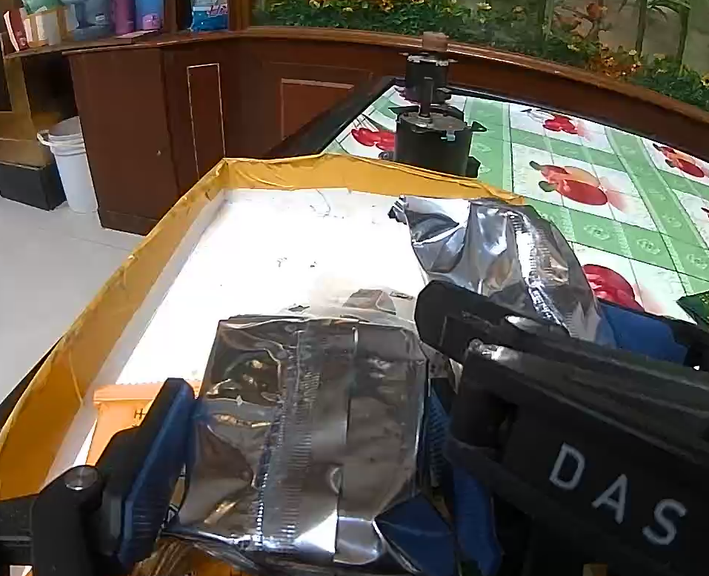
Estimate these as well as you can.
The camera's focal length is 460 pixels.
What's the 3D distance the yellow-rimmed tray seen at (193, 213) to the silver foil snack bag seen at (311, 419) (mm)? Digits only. 166
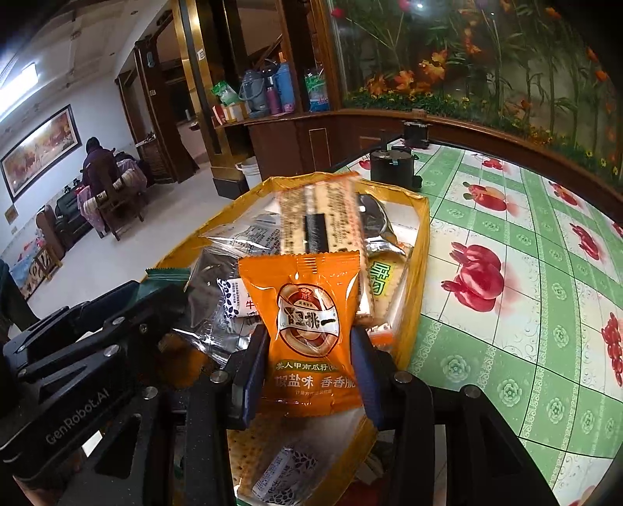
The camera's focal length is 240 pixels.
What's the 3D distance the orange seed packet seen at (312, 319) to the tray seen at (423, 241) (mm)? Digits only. 106
